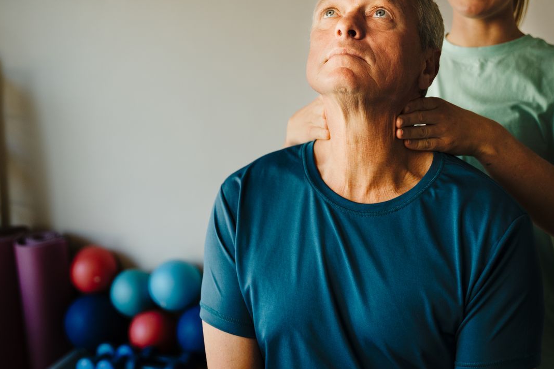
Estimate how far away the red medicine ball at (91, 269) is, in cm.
311.7
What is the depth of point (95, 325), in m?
3.006
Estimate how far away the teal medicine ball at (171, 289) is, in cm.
298.6
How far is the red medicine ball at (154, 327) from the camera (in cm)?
298.4
